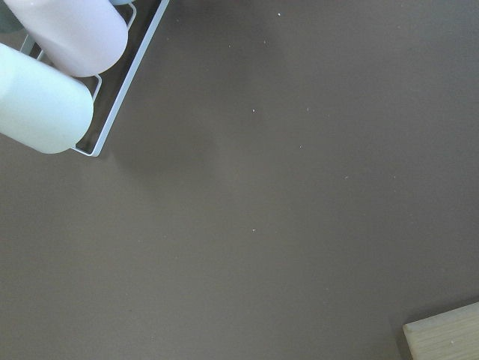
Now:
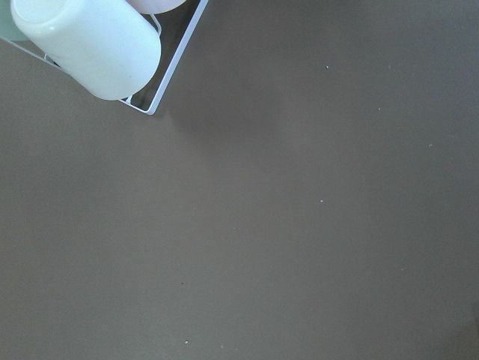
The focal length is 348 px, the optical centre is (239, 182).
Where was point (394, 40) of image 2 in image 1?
[311, 85]
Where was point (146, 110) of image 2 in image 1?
[90, 153]
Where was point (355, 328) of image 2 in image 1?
[288, 344]
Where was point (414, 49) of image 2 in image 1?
[329, 92]
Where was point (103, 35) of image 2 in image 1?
[34, 105]
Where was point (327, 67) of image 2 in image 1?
[253, 110]
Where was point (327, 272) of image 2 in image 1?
[261, 295]
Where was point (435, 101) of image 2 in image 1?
[348, 138]
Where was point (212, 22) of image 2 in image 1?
[149, 70]
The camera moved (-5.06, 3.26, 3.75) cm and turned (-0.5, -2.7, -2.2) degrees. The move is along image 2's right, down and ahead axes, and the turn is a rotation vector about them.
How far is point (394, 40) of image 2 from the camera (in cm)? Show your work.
Same point in image 1: (311, 85)
Lens distortion: small
Corrected for the turn = (311, 85) rotated by (0.5, 2.7, 2.2) degrees = (332, 84)
Parallax in x = 332 - 394 = -62 px
Pixels from centre = 332 - 239 = 93 px
Depth = (focal length · move right - pixels from centre · move ahead) / parallax = (348 · (-5.06) - 93 · 3.75) / (-62) = (-1760.88 - 348.75) / (-62) = -2109.63 / (-62) = 34.0 cm
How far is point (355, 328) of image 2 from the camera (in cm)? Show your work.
Same point in image 1: (288, 344)
Lens distortion: small
Corrected for the turn = (288, 344) rotated by (0.5, 2.7, 2.2) degrees = (298, 344)
Parallax in x = 298 - 355 = -57 px
Pixels from centre = 298 - 239 = 59 px
Depth = (focal length · move right - pixels from centre · move ahead) / parallax = (348 · (-5.06) - 59 · 3.75) / (-57) = (-1760.88 - 221.25) / (-57) = -1982.13 / (-57) = 34.8 cm
